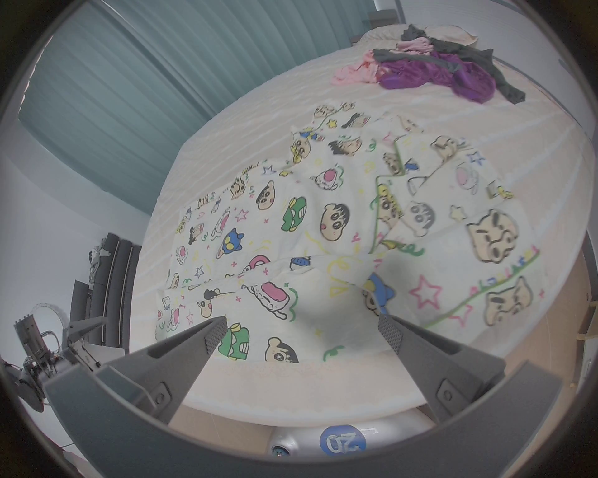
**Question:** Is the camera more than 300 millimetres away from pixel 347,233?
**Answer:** Nope

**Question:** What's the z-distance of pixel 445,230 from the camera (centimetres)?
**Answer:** ~12.3 centimetres

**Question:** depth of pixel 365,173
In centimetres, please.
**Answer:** ~18.8 centimetres

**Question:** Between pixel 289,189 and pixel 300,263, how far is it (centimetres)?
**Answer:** ~11.8 centimetres

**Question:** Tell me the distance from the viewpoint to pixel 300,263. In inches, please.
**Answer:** ~6.5 inches

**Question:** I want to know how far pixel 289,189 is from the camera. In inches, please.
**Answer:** ~9.1 inches

